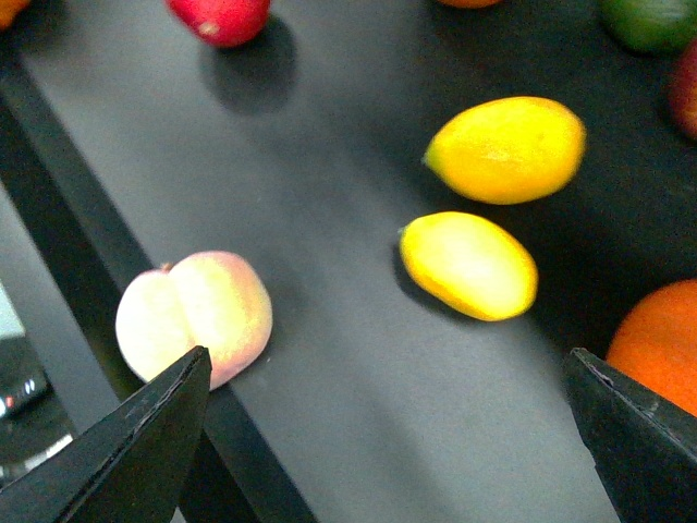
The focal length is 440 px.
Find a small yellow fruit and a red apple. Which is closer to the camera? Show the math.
Small yellow fruit: at (459, 255), depth ≈ 24.9 cm
Red apple: at (223, 22), depth ≈ 31.0 cm
Compare the depths: 24.9 < 31.0
Closer: small yellow fruit
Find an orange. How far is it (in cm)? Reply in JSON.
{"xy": [655, 342], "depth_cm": 20.3}
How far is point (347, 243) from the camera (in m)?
0.31
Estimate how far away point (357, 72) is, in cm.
35.2
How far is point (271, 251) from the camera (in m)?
0.31
